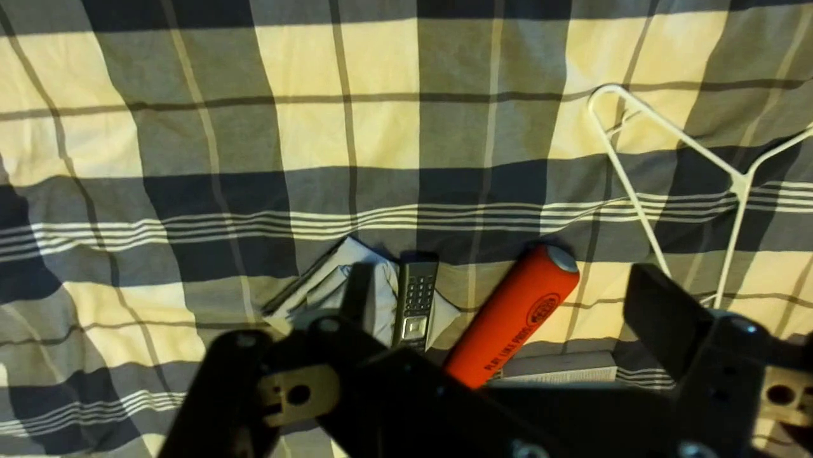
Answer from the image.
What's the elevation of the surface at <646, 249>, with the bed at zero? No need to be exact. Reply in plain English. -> Its height is 0.00 m.
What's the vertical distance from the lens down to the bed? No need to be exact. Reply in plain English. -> It's 0.49 m up.
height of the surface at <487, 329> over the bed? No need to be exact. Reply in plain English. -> Its height is 0.03 m.
